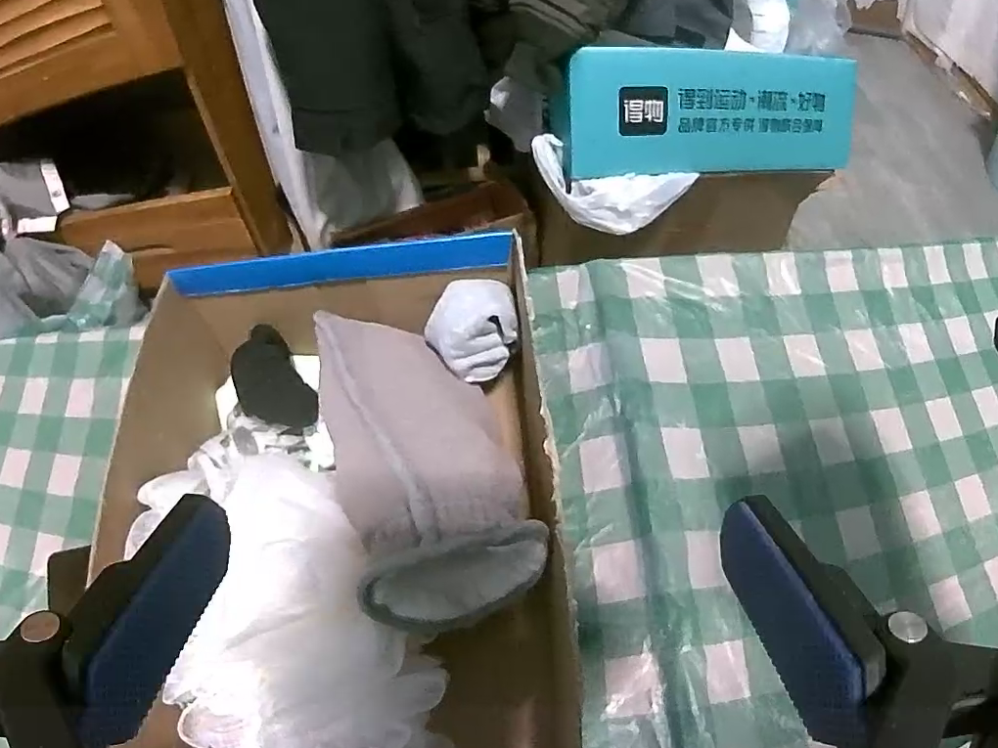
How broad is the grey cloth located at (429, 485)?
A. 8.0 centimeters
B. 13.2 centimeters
A.

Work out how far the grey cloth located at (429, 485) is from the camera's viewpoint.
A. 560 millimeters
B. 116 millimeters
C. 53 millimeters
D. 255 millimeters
D.

